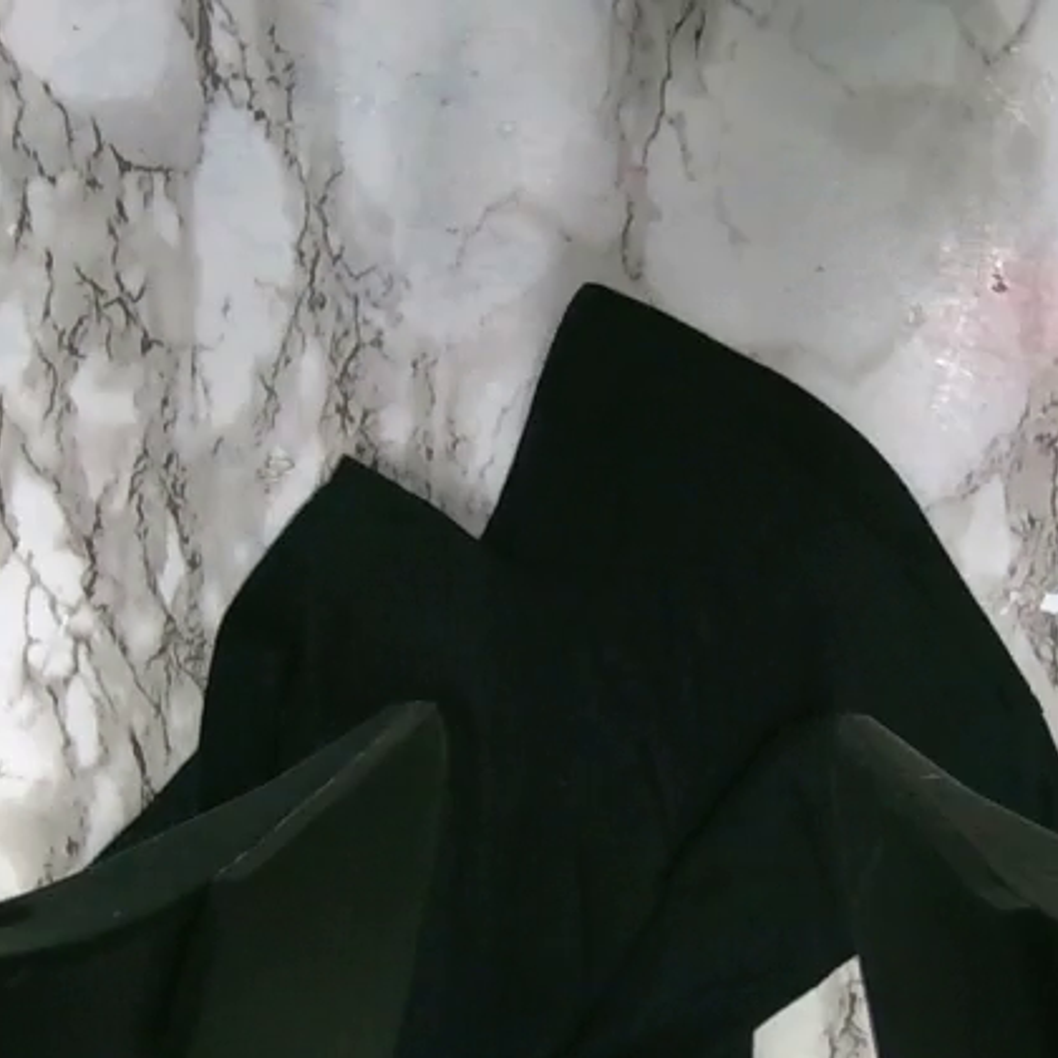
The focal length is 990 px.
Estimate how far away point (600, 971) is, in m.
0.251
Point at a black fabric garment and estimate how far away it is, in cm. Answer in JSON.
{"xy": [704, 568], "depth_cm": 24.6}
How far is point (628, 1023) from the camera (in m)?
0.251
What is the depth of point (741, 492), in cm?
24.3
